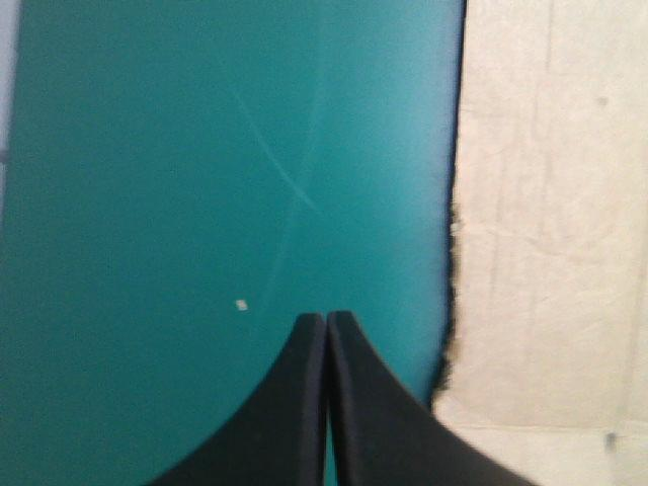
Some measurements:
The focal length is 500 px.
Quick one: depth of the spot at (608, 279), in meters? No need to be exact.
about 0.26 m
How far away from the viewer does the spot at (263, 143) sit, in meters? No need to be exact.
about 0.29 m
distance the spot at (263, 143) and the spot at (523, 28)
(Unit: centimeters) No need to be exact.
about 15 cm
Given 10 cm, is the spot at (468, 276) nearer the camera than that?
nope
